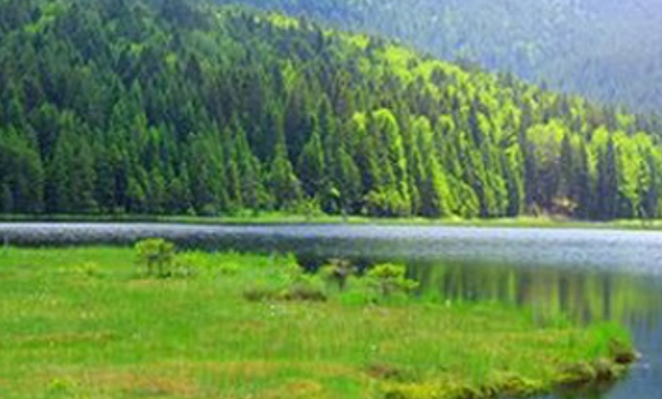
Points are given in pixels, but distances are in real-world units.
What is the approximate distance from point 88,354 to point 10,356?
7.51ft

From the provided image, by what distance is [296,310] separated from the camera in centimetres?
4546

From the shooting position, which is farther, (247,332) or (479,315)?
(479,315)

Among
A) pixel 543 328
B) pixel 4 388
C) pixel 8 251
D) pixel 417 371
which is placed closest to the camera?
pixel 4 388

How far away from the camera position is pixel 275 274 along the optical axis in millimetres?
60835

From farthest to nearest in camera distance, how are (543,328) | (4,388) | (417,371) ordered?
(543,328), (417,371), (4,388)

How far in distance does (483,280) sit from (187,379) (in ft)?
141

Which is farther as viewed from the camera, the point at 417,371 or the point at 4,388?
the point at 417,371

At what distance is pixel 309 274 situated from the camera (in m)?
62.8

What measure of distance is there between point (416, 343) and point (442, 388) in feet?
17.1

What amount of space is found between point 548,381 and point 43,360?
51.8 ft

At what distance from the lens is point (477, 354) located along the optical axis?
3722 cm

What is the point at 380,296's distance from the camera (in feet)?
168

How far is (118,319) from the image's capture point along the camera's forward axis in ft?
134

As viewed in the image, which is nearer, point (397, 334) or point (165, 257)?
point (397, 334)

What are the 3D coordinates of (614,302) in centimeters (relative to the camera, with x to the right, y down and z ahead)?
(1535, 560, 6038)

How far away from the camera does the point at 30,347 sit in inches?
1370

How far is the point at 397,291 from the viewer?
53.5 metres

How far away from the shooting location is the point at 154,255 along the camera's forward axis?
60.8m

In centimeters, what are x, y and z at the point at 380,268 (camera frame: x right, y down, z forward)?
(237, 334, 5353)

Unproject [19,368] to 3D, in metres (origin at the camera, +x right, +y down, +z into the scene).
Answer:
(-8.62, 4.67, 30.93)

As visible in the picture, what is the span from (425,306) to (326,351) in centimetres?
1401

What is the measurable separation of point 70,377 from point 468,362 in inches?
515
